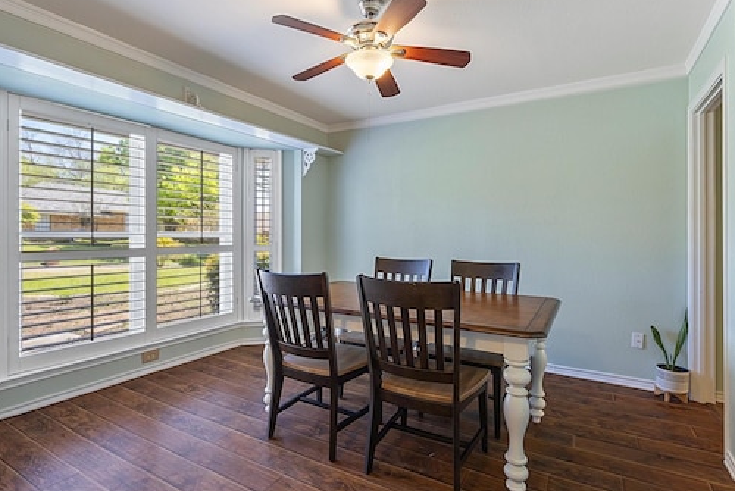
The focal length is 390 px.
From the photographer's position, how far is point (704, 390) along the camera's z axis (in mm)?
2640

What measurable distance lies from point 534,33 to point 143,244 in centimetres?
322

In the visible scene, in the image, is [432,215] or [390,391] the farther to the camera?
[432,215]

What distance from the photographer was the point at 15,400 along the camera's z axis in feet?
8.08

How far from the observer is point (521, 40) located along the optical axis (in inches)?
92.6

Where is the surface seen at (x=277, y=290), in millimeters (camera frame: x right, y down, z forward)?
(-485, 237, 2080)

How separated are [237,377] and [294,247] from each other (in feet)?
4.85

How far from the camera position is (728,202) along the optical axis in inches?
75.1

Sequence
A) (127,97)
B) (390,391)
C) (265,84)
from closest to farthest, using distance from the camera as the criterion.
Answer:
(390,391) < (127,97) < (265,84)

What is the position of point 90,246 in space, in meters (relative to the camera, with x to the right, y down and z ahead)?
(-2.03, 0.00, 2.84)

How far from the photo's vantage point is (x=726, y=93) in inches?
74.4

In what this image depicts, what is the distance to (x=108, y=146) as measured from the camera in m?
2.89

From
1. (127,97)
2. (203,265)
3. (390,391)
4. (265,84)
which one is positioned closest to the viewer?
(390,391)

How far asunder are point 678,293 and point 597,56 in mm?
1780

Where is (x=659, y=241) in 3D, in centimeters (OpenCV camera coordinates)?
(215, -3, 284)

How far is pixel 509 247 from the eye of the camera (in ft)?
11.1

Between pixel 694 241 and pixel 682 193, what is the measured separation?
37 centimetres

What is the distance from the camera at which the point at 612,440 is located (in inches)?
86.6

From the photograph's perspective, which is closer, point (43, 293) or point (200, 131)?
point (43, 293)

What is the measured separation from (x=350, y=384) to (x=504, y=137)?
2.45 m

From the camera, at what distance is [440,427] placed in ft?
7.61

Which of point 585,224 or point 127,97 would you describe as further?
point 585,224

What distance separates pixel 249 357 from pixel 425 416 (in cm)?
185
